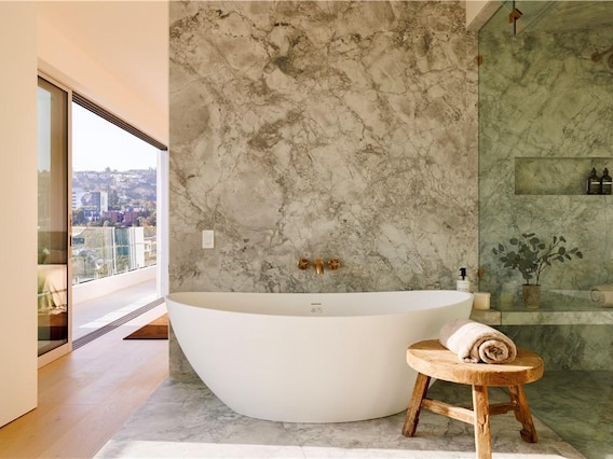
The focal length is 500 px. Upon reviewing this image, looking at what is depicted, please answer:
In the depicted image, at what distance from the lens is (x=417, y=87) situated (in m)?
3.26

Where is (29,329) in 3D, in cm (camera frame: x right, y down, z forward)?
(-151, 55, 276)

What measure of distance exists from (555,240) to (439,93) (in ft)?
4.48

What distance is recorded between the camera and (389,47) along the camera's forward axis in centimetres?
327

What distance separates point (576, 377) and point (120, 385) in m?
2.60

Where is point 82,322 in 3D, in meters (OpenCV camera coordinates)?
(-2.29, 0.95, 5.15)

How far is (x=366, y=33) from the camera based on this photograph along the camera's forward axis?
3.28 meters

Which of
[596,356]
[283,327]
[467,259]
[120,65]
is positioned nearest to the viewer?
[596,356]

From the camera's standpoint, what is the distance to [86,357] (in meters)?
3.90

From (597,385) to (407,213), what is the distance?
1.57 meters

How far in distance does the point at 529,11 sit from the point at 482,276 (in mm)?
1579

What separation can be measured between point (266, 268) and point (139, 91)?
137 inches

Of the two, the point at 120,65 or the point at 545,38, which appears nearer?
the point at 545,38

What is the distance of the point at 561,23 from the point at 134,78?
13.9 feet

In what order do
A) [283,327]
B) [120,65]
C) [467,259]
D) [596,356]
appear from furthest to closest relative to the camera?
1. [120,65]
2. [467,259]
3. [283,327]
4. [596,356]

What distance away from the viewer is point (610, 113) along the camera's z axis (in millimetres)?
1919

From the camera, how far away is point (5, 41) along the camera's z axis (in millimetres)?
2596

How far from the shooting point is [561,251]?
2.27 metres

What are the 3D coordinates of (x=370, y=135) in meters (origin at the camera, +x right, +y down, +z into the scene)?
(0.42, -0.62, 3.26)

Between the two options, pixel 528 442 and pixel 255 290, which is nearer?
pixel 528 442

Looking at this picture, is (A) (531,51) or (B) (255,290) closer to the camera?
(A) (531,51)

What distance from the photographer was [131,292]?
23.3ft

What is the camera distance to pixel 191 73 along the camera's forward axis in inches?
129
